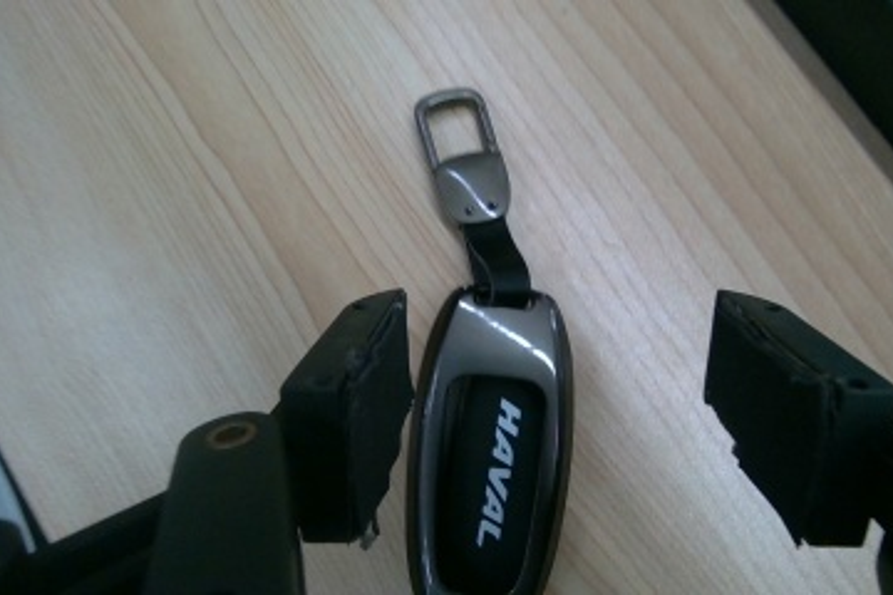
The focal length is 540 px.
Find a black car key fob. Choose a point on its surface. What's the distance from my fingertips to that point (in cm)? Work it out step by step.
Where the fingertips would meet: pixel (555, 328), depth ~ 11.2 cm
Black car key fob: pixel (489, 459), depth ~ 13.9 cm
Forward = object depth - fingertip depth = 13.9 - 11.2 = 2.7 cm
Right of the fingertips ~ -1.5 cm
Down from the fingertips ~ 3.5 cm
Distance = sqrt(forward**2 + right**2 + down**2) = sqrt(2.7**2 + (-1.5)**2 + 3.5**2) = 4.7 cm
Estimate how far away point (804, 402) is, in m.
0.072
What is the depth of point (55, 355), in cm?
15.1
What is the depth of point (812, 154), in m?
0.168
